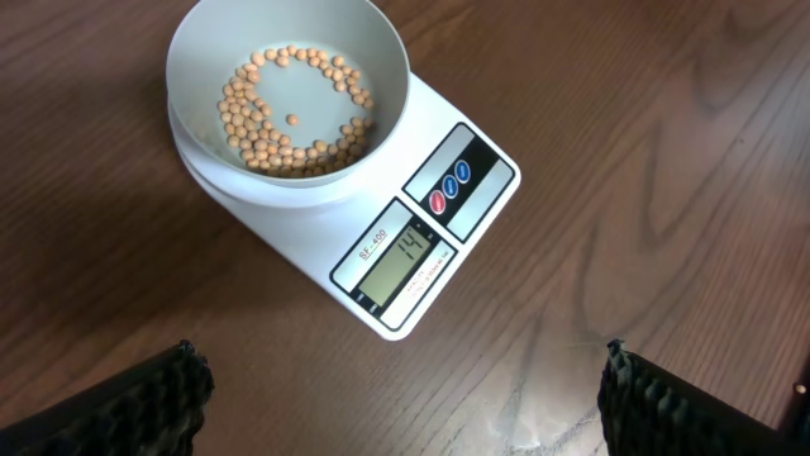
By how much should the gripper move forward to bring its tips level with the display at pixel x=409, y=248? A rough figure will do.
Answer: 0.16 meters in the pointing direction.
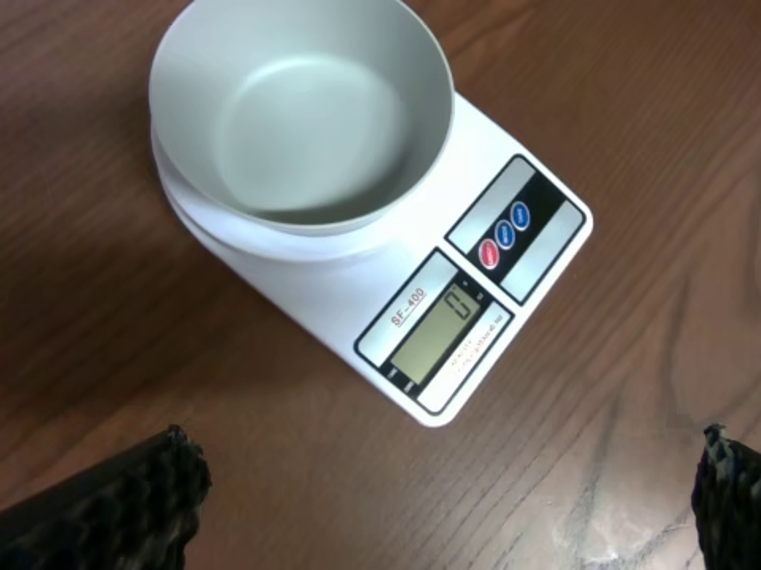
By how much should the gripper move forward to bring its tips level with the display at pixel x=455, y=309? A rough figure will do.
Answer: 0.16 meters in the pointing direction.
